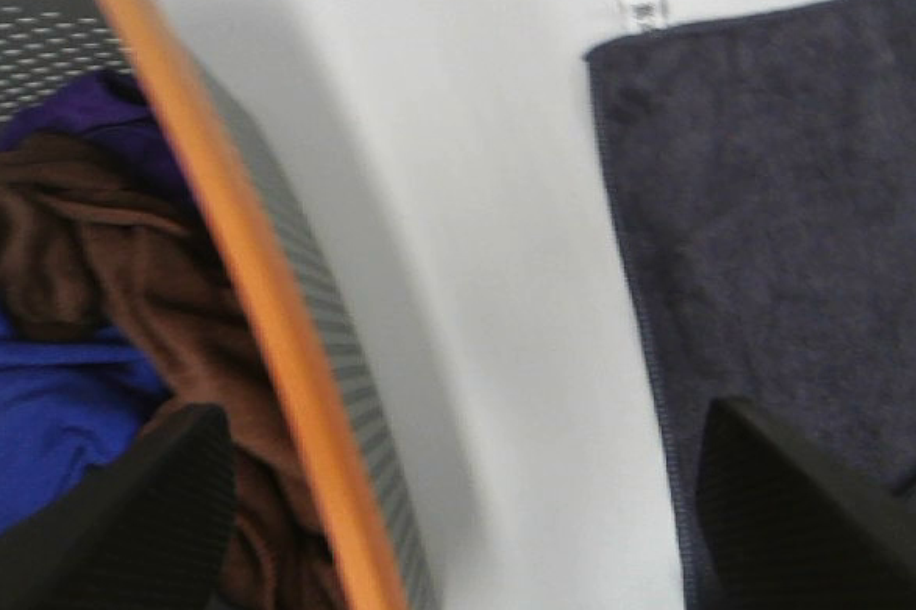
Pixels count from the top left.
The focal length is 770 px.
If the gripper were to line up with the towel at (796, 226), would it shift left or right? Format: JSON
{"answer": "right"}

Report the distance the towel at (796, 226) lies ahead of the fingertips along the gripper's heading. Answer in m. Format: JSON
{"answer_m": 0.290}

